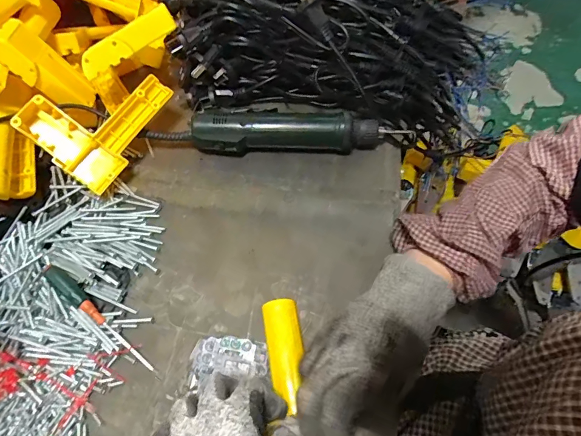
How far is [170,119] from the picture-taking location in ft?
1.560

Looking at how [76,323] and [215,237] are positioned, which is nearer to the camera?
[76,323]

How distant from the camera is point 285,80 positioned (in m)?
0.474

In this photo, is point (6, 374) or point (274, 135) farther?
point (274, 135)

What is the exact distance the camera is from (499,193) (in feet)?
1.201

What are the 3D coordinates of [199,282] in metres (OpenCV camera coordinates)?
(-0.092, 0.064, 0.377)

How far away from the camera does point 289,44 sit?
434 millimetres

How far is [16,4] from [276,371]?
460 mm

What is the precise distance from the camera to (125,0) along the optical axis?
0.493 metres

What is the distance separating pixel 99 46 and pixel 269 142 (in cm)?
20.9

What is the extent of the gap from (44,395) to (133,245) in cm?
15.1

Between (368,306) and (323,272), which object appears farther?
(323,272)

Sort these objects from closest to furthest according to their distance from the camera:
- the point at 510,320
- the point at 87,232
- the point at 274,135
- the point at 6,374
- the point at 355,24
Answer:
the point at 6,374, the point at 87,232, the point at 274,135, the point at 355,24, the point at 510,320

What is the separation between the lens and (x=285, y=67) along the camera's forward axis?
45.4 centimetres

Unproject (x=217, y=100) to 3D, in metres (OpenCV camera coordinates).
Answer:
(-0.090, -0.144, 0.458)

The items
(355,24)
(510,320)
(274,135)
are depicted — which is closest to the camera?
(274,135)

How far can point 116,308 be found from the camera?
14.10 inches

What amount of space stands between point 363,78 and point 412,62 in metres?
0.071

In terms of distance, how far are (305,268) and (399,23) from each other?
32.2cm

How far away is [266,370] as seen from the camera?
33.8 cm

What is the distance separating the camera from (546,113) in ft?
4.876

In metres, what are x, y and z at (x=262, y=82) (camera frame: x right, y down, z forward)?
(-0.036, -0.169, 0.472)

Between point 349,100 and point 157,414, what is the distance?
1.290 feet
